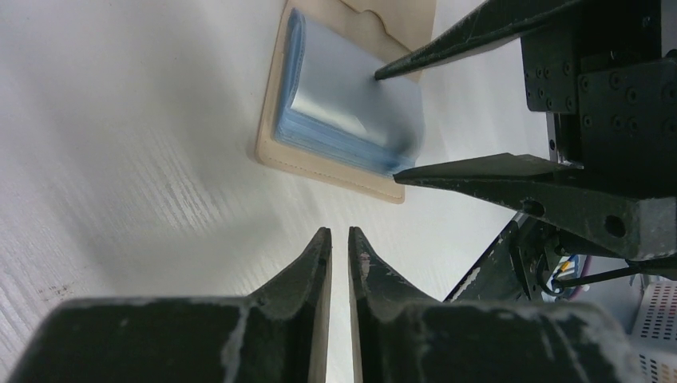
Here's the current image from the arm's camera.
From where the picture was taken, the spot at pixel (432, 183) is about 0.18 m away.
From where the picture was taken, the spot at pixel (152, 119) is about 0.14 m away.
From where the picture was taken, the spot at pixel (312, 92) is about 0.17 m away.
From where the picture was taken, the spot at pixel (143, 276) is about 0.14 m away.
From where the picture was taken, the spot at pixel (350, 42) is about 0.19 m away.
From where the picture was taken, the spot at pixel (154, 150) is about 0.14 m away.
